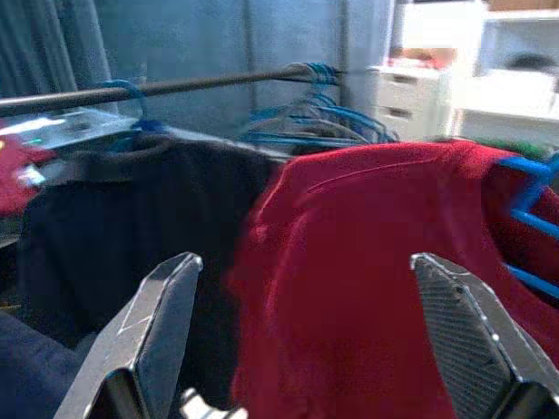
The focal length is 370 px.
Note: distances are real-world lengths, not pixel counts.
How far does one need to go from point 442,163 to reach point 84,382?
8.80 inches

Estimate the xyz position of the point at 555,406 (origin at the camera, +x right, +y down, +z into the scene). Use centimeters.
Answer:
(4.8, 3.4, 6.4)

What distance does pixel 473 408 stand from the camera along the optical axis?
79mm

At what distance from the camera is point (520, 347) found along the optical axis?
0.234ft

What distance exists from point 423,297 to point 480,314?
24 mm

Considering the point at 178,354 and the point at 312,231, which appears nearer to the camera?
the point at 178,354

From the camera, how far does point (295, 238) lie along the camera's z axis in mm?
224

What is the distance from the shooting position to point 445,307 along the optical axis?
9.1cm

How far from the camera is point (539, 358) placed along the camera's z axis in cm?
6.9

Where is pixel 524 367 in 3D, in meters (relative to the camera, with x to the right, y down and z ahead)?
(0.045, 0.029, 0.068)

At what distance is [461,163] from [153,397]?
214 millimetres

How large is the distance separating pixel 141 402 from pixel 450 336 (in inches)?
2.73

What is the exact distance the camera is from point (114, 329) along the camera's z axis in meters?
0.076

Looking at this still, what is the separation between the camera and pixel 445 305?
9.1 centimetres

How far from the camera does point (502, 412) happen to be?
7.3 centimetres

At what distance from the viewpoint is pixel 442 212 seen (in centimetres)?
20.8

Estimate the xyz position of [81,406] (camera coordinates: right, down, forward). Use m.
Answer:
(-0.034, 0.034, 0.064)
